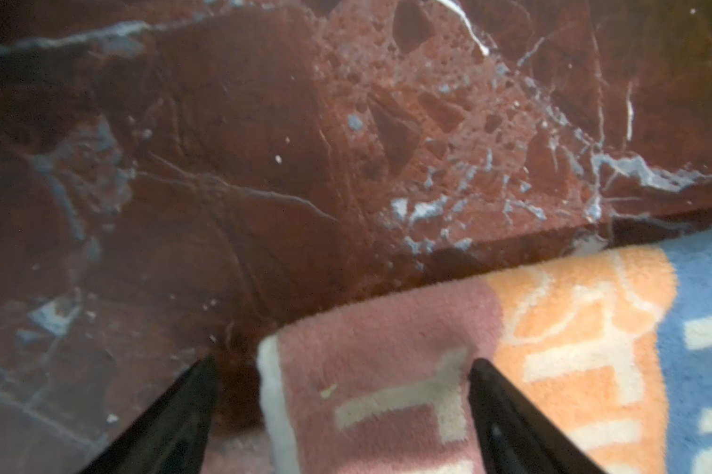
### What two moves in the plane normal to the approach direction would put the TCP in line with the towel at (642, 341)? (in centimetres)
right: 9.9 cm, up: 0.2 cm

